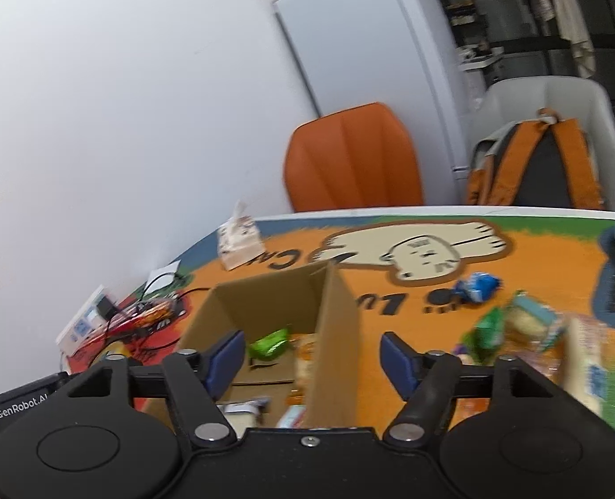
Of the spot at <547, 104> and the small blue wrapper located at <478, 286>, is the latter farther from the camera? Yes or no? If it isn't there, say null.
no
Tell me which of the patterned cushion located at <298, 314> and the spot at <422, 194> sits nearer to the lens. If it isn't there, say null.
null
